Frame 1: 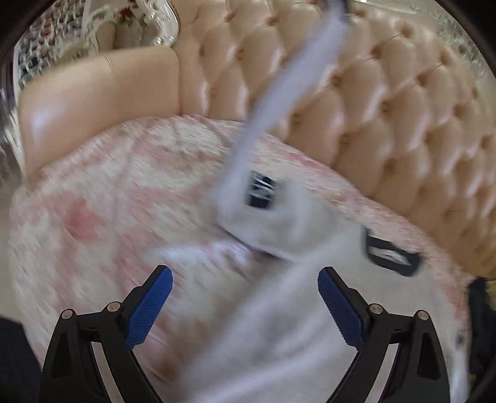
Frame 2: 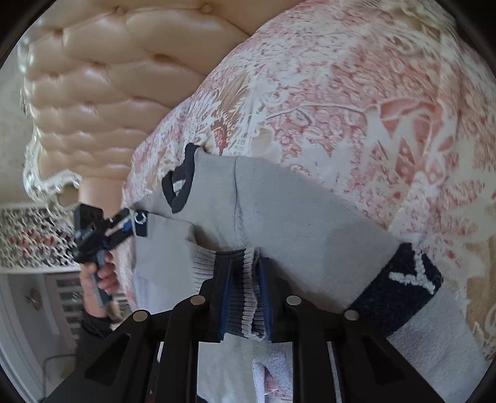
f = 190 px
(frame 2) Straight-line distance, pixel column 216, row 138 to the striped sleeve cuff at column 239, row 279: 132 mm.
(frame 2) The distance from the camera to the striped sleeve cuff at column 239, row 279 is 118 mm.
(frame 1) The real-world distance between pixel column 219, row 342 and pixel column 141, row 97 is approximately 535 mm.
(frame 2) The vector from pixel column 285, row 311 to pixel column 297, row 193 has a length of 64 mm.
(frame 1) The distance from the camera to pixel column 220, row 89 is 450 mm.
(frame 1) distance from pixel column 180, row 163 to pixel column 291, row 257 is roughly 209 mm
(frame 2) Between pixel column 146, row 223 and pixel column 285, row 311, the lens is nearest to pixel column 285, row 311.
